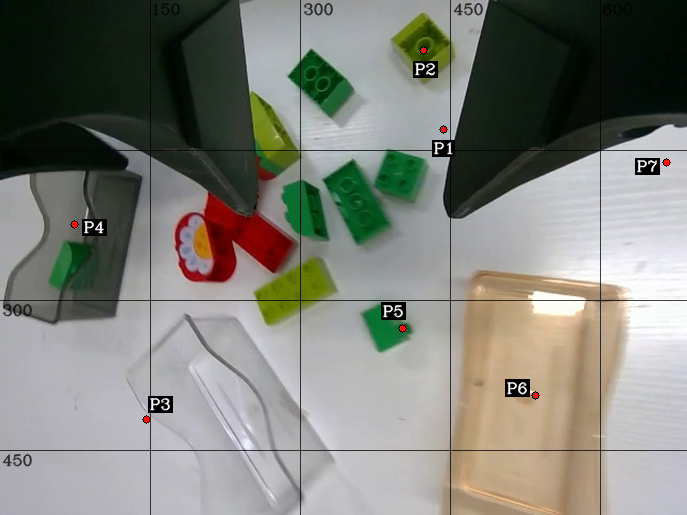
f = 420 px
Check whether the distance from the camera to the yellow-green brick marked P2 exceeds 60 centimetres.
No.

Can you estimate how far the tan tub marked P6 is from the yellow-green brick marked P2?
roughly 26.8 centimetres

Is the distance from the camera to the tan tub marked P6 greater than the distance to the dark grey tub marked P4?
No.

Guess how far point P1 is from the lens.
Point P1 sits about 32.9 centimetres away.

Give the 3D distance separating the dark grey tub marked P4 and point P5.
About 37.6 centimetres.

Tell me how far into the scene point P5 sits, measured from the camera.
30.7 centimetres, roughly.

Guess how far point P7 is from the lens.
Its depth is about 27.3 centimetres.

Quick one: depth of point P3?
Looks like 40.7 centimetres.

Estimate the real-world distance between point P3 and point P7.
Best guess: 47.8 centimetres.

